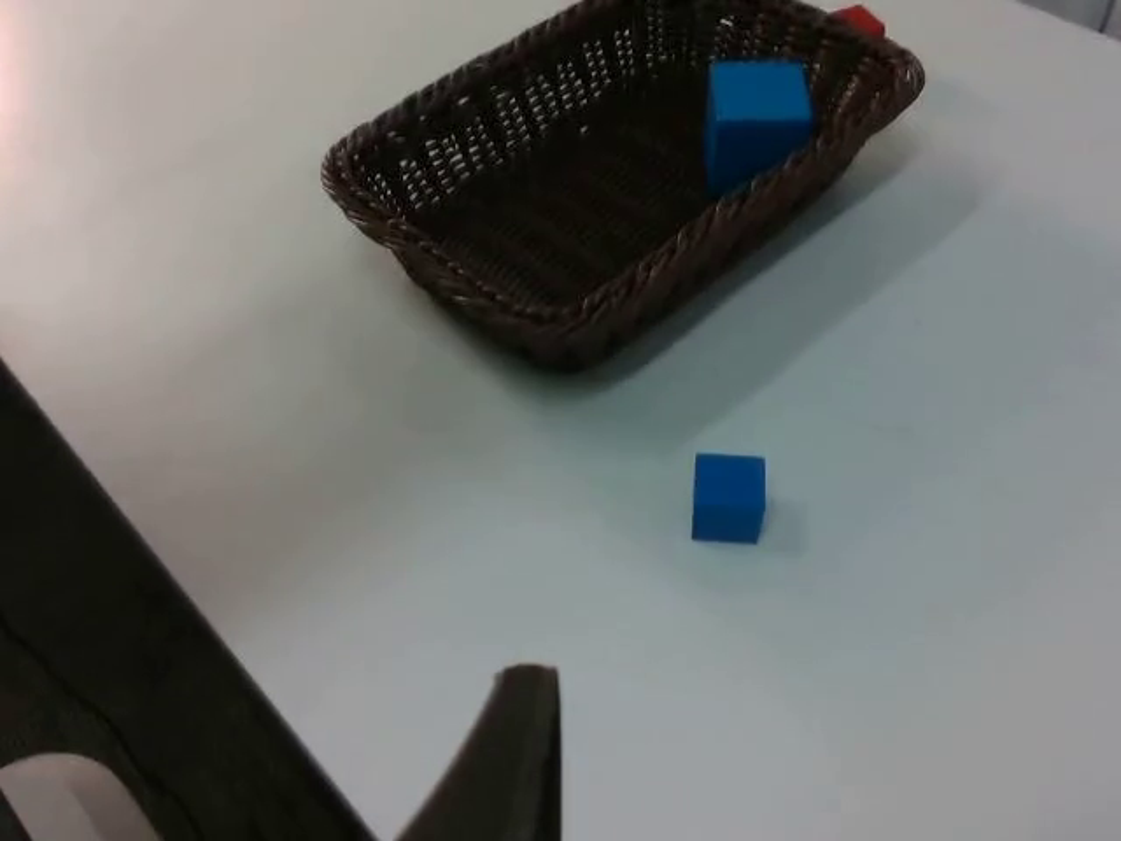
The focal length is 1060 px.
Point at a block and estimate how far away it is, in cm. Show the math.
Location: (729, 482)
Edge pixels: (727, 540), (731, 456)
Size in pixels = √((731 − 727)² + (540 − 456)²) = 84 px
Actual size ≈ 3.7 cm
Depth = focal length × actual size ÷ size in pixels = 1060 × 3.7 ÷ 84 = 46.7 cm
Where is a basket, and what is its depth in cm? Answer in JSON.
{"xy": [531, 184], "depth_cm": 62.0}
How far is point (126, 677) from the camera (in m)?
1.298
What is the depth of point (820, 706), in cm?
41.1
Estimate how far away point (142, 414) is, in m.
0.529
